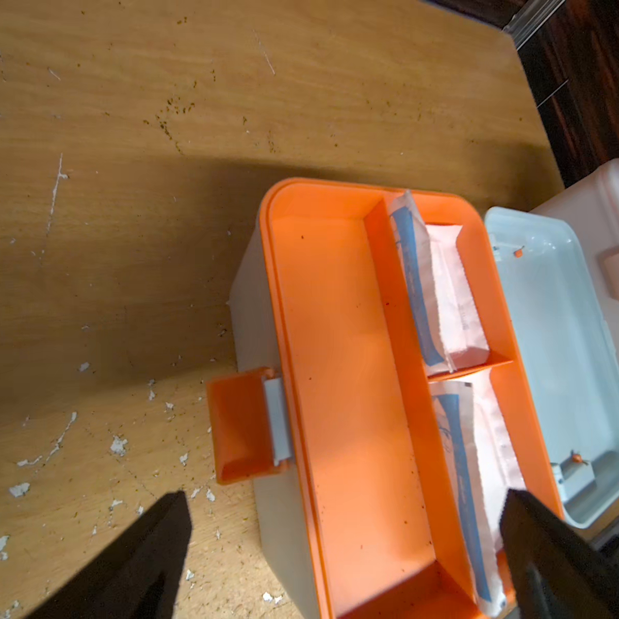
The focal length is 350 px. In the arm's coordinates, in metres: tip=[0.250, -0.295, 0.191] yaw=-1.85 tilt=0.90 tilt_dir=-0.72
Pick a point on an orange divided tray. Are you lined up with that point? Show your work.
Orange divided tray: pixel (384, 530)
Going straight down, the gripper lands at: (270, 483)
Offset right in the picture ~ 0.068 m
Offset up in the picture ~ -0.026 m
Picture right, in the arm's axes = (cos(yaw), sin(yaw)) = (cos(-1.85), sin(-1.85)) = (-0.276, -0.961)
Picture up, in the arm's axes = (-sin(yaw), cos(yaw)) = (0.961, -0.276)
Move = offset right * picture right + offset up * picture up = 0.068 * (-0.276, -0.961) + (-0.026) * (0.961, -0.276) = (-0.044, -0.058) m
Target = tip + move = (0.250, -0.295) + (-0.044, -0.058) = (0.206, -0.353) m
Distance to move = sqrt((-0.044)**2 + (-0.058)**2) = 0.073 m
Lined up (within 0.02 m)? 0.073 >= 0.02, so no
